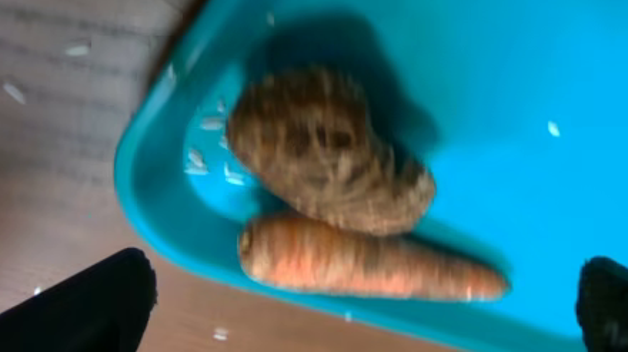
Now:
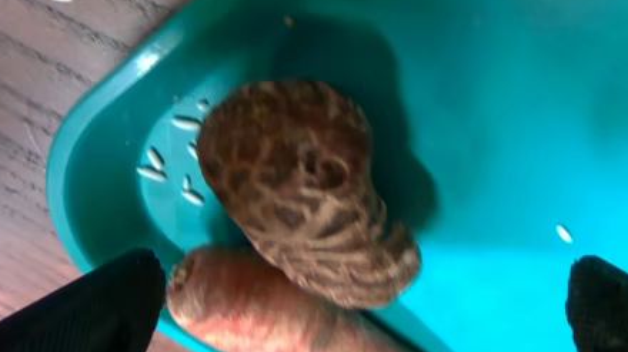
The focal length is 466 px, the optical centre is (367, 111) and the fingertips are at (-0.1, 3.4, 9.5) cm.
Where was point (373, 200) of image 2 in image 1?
[379, 147]
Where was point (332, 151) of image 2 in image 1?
[336, 123]
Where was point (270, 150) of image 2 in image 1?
[285, 135]
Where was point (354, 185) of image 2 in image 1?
[361, 144]
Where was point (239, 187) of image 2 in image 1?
[269, 168]
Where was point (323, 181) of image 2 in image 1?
[335, 147]
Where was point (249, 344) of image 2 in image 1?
[313, 281]
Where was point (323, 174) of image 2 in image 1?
[333, 143]
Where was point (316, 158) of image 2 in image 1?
[324, 132]
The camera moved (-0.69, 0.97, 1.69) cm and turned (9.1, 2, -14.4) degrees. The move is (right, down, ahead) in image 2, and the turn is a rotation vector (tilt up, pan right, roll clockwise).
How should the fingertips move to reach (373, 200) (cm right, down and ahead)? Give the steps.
In image 1: (379, 147)
Lens distortion: small
Without the rotation = (379, 147) rotated by (-9.1, -2, 14.4) degrees = (344, 222)
Shift in x = 344 - 373 = -29 px
Pixels from centre = 344 - 367 = -23 px
Depth = (focal length × move right - pixels from centre × move ahead) / shift = (466 × (-0.69) - (-23) × 1.69) / (-29) = (-321.54 - (-38.87)) / (-29) = -282.67 / (-29) = 9.7 cm
Right of the camera = (x - centre x) × depth / focal length = (373 - 367) × 9.7 / 466 = 0.1 cm
Down from the camera = (y - centre y) × depth / focal length = (200 - 111) × 9.7 / 466 = 1.9 cm
From the fingertips = (right, down, depth) - fingertips = (0.1, 1.9, 9.7) - (-0.1, 3.4, 9.5) = (0.2, -1.5, 0.2) cm
If I closed now, would that point be between the fingertips? maybe
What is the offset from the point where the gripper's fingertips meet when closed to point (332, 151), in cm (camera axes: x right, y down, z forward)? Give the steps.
In image 1: (336, 123)
Lens distortion: small
Without the rotation = (336, 123) rotated by (-9.1, -2, 14.4) degrees = (308, 187)
Shift in y = 187 - 151 = 36 px
Pixels from centre = 187 - 111 = 76 px
Depth = (focal length × move down - pixels from centre × move ahead) / shift = (466 × 0.97 - 76 × 1.69) / 36 = (452.02 - 128.44) / 36 = 323.58 / 36 = 9.0 cm
Right of the camera = (x - centre x) × depth / focal length = (332 - 367) × 9.0 / 466 = -0.7 cm
Down from the camera = (y - centre y) × depth / focal length = (151 - 111) × 9.0 / 466 = 0.8 cm
From the fingertips = (right, down, depth) - fingertips = (-0.7, 0.8, 9.0) - (-0.1, 3.4, 9.5) = (-0.6, -2.6, -0.5) cm
If I closed now, would that point be between the fingertips? no
